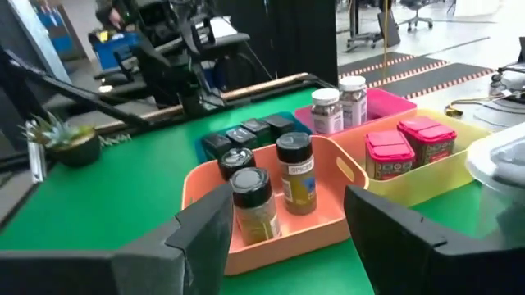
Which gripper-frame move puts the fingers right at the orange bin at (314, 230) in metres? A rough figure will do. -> 0.04 right, 0.12 down, 0.14 forward
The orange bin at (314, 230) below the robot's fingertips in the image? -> yes
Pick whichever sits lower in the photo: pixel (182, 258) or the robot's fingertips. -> pixel (182, 258)
